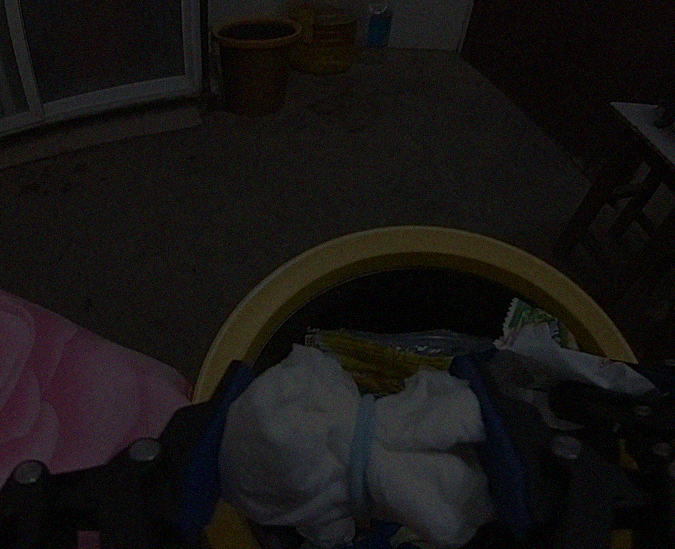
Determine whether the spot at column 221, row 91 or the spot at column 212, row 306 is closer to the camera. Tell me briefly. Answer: Closer: the spot at column 212, row 306
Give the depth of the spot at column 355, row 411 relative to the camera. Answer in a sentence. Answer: I'd say 9.9 centimeters.
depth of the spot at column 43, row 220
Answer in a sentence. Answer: It's roughly 89.0 centimeters from the lens.
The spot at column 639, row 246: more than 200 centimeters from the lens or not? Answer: nope
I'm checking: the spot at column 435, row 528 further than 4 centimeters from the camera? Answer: yep
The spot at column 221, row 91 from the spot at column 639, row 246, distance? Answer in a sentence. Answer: My estimate is 139.9 centimeters.
